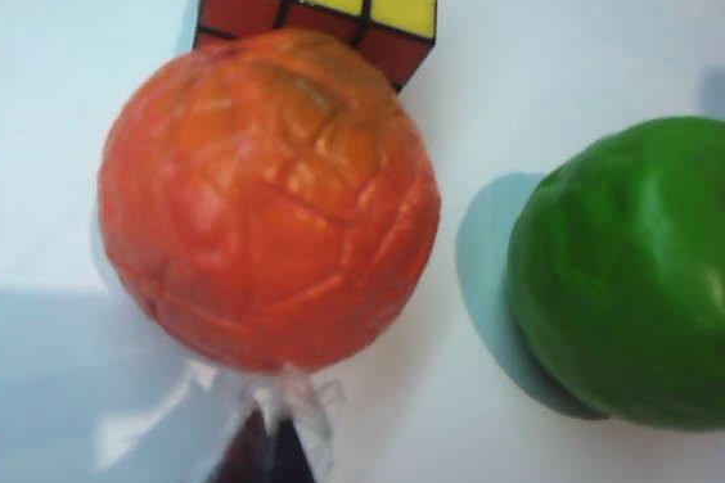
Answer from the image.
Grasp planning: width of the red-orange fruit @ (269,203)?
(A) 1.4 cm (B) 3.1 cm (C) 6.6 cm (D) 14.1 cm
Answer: C
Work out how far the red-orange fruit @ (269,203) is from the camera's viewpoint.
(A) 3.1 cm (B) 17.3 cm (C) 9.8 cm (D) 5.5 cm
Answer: C
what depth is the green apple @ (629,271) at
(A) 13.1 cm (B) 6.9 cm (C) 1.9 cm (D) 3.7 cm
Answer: A
